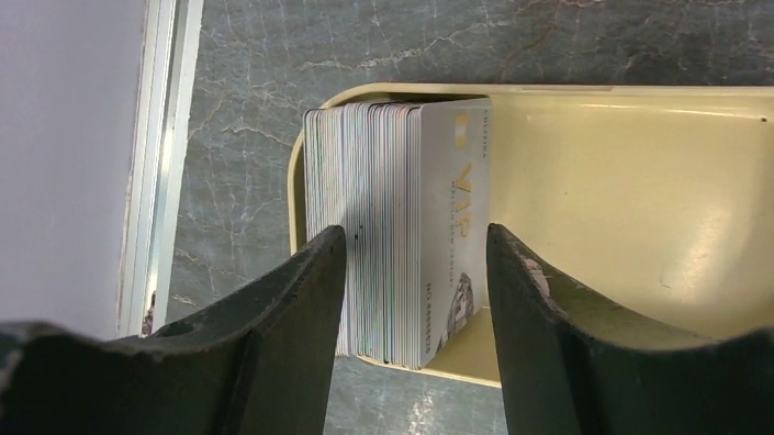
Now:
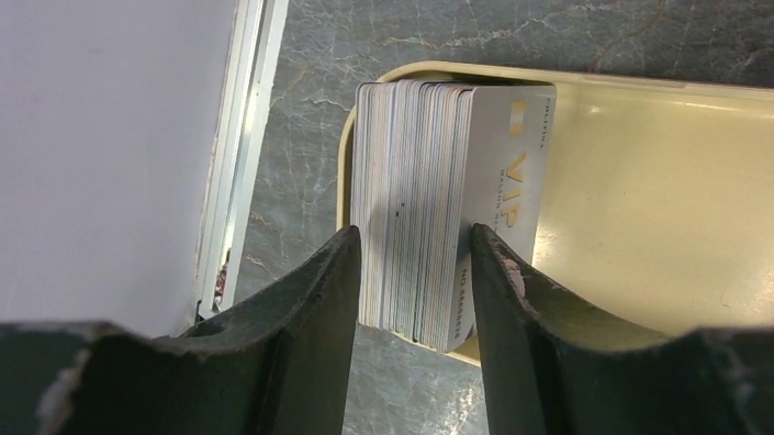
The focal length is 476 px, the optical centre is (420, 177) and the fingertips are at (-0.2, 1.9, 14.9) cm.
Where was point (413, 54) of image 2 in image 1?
[329, 76]
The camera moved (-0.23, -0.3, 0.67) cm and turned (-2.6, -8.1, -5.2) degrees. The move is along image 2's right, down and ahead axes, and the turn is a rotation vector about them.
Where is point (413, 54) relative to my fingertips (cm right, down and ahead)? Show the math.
Same point in image 1: (329, 76)
Lens distortion: small
With the camera's turn undone = (329, 76) rotated by (2.6, 8.1, 5.2) degrees = (407, 50)
Parallax in x = 407 − 413 = -6 px, too small to triangulate
Estimated depth ≈ 20.1 cm
Right of the camera = (x − centre x) × depth / focal length = (413 − 420) × 20.1 / 476 = -0.3 cm
Down from the camera = (y − centre y) × depth / focal length = (54 − 177) × 20.1 / 476 = -5.2 cm
Offset = (right, down, depth) − fingertips = (-0.3, -5.2, 20.1) − (-0.2, 1.9, 14.9) = (-0.1, -7.1, 5.2) cm
Is that point where the fingertips would close? no
